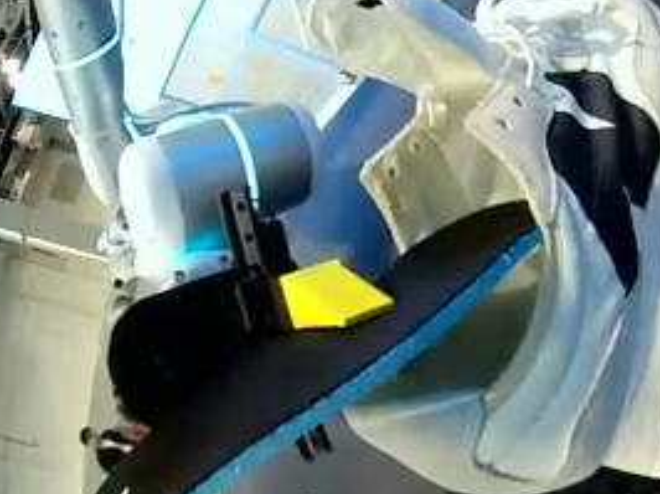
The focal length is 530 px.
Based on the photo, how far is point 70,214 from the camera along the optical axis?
5.917 meters

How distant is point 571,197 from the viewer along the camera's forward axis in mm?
158

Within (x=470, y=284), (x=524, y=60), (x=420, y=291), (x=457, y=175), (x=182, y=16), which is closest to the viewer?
(x=470, y=284)

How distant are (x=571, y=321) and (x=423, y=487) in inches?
8.49

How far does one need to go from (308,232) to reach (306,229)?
0.076 ft

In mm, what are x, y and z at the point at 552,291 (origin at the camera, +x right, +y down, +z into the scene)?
(67, 13, 149)

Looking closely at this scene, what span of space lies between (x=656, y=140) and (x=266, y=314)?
0.186 meters

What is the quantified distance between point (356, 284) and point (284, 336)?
3.8 centimetres

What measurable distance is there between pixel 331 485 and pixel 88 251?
6.046 m

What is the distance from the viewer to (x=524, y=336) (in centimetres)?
14.9

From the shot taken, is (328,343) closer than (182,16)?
Yes

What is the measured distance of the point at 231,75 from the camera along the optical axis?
376.5 centimetres

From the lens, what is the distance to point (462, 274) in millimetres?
147

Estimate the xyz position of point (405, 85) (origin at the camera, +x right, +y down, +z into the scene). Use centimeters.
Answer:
(3.1, -7.3, 23.0)

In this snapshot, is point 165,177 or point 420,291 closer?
point 420,291

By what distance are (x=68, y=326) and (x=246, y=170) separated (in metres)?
6.402

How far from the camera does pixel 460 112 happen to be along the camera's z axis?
0.213 metres

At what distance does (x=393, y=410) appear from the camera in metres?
0.154

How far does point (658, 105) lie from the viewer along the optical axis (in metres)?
0.183

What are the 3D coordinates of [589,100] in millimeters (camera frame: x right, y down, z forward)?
(100, -62, 188)

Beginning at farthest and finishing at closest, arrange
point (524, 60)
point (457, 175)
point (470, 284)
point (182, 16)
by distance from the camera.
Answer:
1. point (182, 16)
2. point (457, 175)
3. point (524, 60)
4. point (470, 284)

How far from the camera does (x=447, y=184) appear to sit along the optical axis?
21.3 cm

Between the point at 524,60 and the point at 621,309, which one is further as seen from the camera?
the point at 524,60
